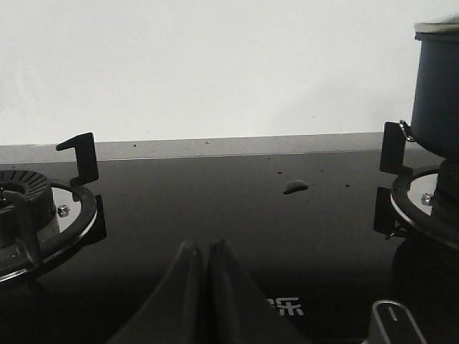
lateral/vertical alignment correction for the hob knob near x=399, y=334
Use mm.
right by 77 mm; down by 49 mm
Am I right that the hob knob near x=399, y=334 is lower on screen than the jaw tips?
yes
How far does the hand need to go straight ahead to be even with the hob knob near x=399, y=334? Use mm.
approx. 25 mm
